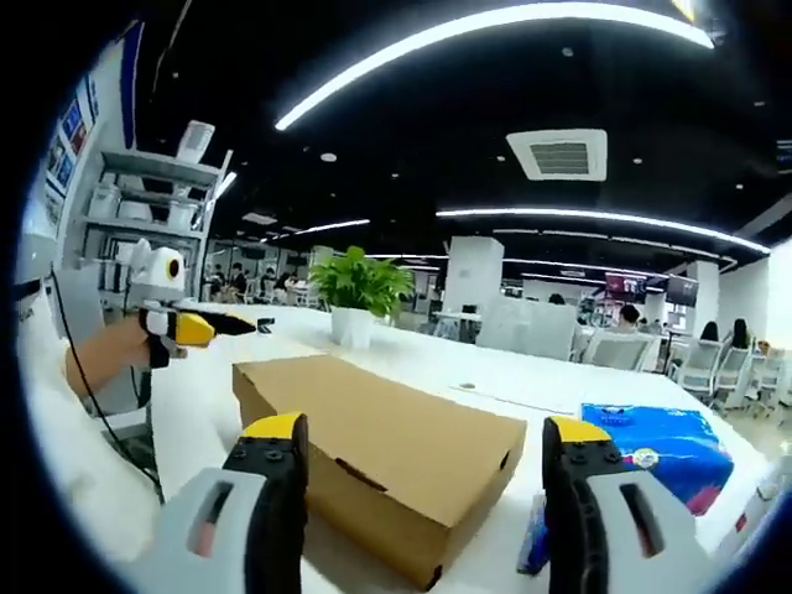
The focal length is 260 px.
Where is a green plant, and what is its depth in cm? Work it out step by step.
Location: (353, 281)
Opposite edges: (350, 307), (370, 259)
Size in pixels = sqrt((370 - 350)**2 + (307 - 259)**2) = 52 px
Actual size ~ 17.0 cm
Distance from the camera = focal length * actual size / size in pixels = 260 * 17.0 / 52 = 85.0 cm
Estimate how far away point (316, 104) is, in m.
1.71
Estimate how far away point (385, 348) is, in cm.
90.1
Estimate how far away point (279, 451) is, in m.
0.07
